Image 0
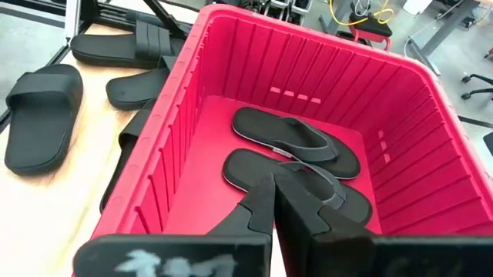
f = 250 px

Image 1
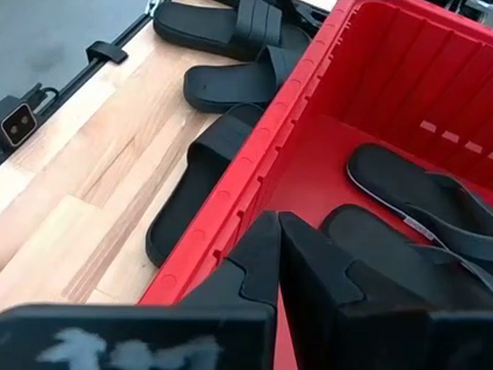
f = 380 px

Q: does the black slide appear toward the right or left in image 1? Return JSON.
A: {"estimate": "right"}
